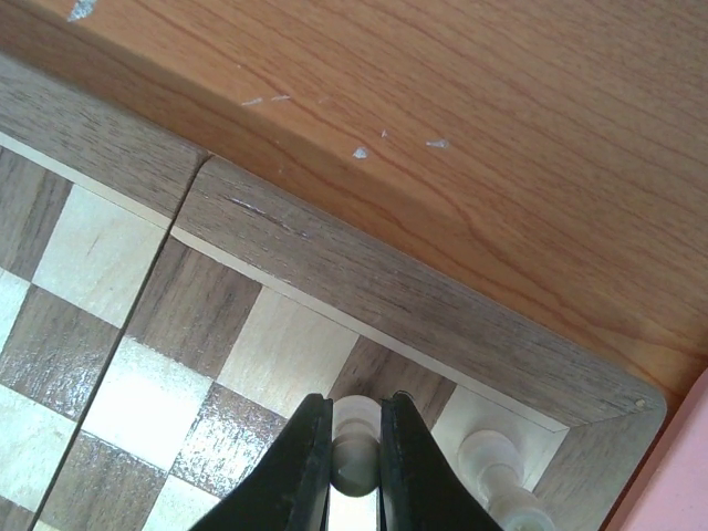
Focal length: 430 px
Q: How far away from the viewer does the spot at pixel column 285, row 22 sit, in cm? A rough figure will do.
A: 14 cm
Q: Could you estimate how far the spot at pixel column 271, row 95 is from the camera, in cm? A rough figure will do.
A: 14 cm
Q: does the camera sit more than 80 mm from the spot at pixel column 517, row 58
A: Yes
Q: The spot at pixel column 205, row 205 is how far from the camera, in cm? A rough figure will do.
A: 12 cm
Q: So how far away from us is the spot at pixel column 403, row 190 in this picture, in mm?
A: 138 mm
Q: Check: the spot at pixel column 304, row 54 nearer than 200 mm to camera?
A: Yes
